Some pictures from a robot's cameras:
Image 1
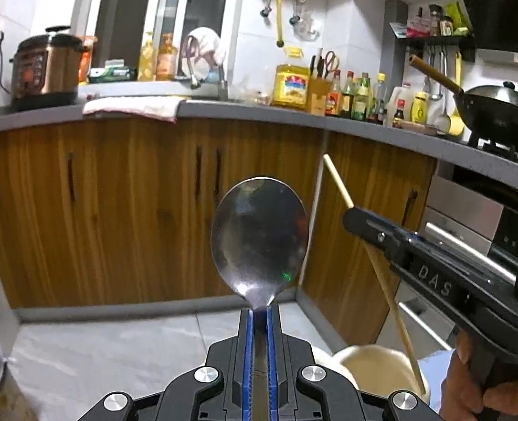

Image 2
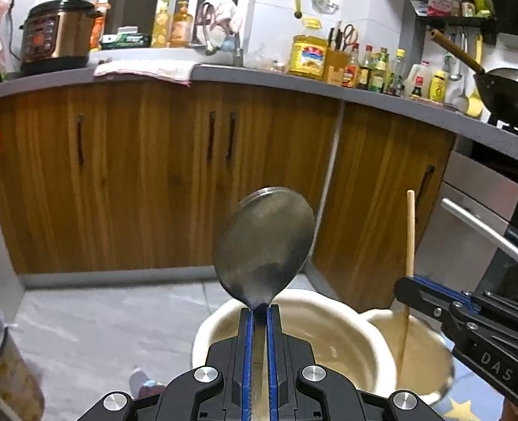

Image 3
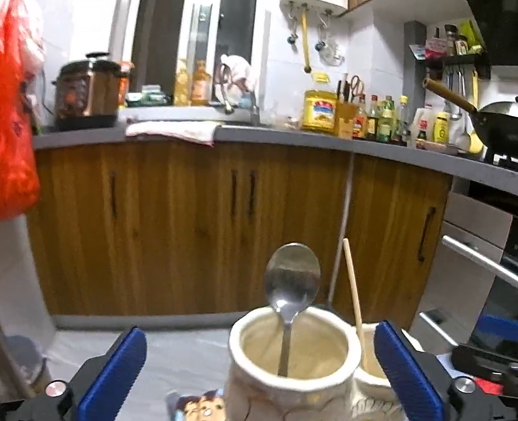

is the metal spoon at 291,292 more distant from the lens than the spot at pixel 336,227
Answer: no
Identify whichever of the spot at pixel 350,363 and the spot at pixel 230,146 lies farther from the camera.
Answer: the spot at pixel 230,146
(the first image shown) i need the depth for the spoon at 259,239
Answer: around 130 mm
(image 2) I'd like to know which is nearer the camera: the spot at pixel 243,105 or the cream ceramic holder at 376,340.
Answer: the cream ceramic holder at 376,340
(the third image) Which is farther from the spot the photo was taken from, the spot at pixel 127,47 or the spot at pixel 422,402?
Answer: the spot at pixel 127,47
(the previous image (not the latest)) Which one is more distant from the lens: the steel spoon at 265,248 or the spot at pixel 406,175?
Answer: the spot at pixel 406,175
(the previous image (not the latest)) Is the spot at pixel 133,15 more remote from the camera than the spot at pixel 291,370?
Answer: yes
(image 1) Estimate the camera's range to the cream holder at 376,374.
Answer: around 193 mm
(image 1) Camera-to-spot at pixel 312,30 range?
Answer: around 1368 mm
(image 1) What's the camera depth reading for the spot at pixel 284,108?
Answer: around 1320 mm
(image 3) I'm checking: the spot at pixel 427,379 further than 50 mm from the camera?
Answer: yes
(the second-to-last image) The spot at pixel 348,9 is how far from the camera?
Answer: around 1224 mm
